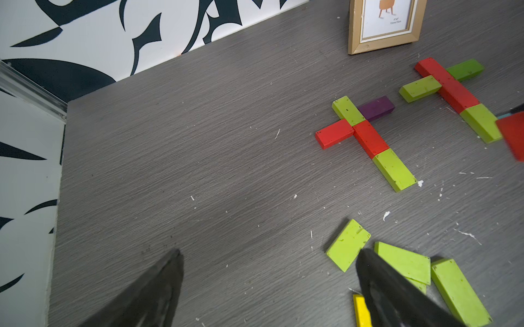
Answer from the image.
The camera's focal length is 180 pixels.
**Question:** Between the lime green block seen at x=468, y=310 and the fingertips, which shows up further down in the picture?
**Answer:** the lime green block seen at x=468, y=310

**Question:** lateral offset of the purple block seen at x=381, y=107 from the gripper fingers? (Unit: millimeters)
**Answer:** 203 millimeters right

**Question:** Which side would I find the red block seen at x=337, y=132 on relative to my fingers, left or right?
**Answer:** right

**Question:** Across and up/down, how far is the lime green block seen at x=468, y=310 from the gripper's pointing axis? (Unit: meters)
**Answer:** 0.226 meters right and 0.149 meters down

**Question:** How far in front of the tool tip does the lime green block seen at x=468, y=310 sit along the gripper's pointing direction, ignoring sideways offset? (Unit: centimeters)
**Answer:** around 4.7 centimeters

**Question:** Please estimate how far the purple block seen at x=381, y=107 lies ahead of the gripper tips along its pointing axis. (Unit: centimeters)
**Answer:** around 26.6 centimeters

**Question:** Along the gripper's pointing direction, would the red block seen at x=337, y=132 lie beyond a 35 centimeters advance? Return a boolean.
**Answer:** false

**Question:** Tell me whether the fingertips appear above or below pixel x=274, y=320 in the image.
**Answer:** above

